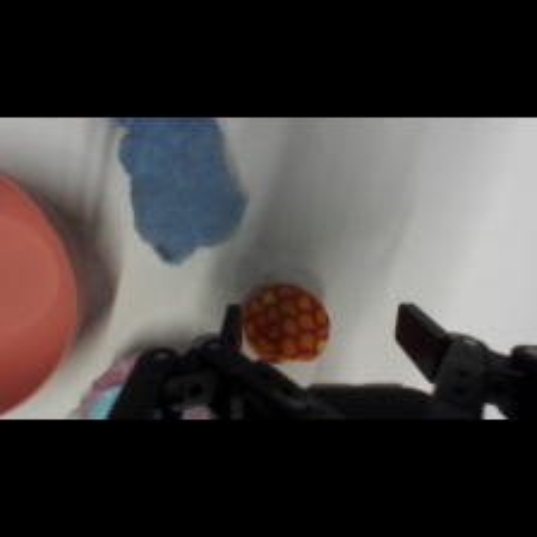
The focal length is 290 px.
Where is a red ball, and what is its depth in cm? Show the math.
Location: (286, 322)
Edge pixels: (286, 284), (286, 360)
Span in pixels = 360 − 284 = 76 px
Physical span ≈ 5.4 cm
Depth = focal length × physical span ÷ span in pixels = 290 × 5.4 ÷ 76 = 20.6 cm
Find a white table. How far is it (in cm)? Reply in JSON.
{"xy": [396, 204], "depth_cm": 25.5}
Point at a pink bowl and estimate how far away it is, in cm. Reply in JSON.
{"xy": [29, 293], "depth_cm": 22.1}
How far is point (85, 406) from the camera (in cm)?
20.5
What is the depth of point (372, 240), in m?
0.258
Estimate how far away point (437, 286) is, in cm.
27.5
